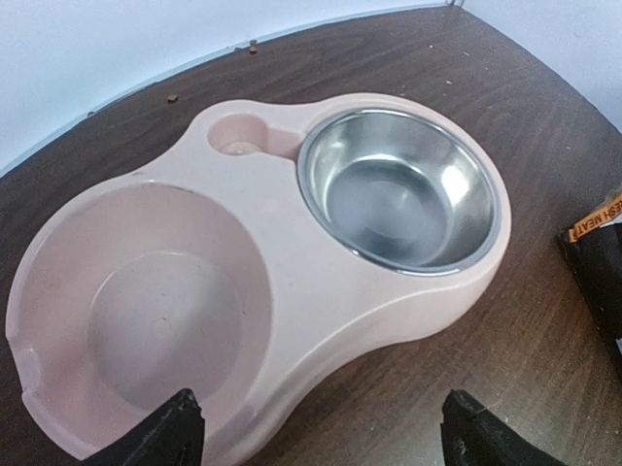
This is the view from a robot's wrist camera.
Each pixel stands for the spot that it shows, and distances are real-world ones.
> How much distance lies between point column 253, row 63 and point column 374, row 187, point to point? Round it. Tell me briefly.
Close to 19 centimetres.
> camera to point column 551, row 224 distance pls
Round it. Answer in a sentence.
I'd estimate 24 centimetres.
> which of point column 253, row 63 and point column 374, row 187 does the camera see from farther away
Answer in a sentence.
It would be point column 253, row 63.
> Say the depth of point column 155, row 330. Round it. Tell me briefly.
About 16 centimetres.
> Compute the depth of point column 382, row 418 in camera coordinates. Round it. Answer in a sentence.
It's roughly 16 centimetres from the lens.
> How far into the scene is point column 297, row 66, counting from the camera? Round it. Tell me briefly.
29 centimetres from the camera.
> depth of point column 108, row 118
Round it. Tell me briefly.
Depth: 23 centimetres.
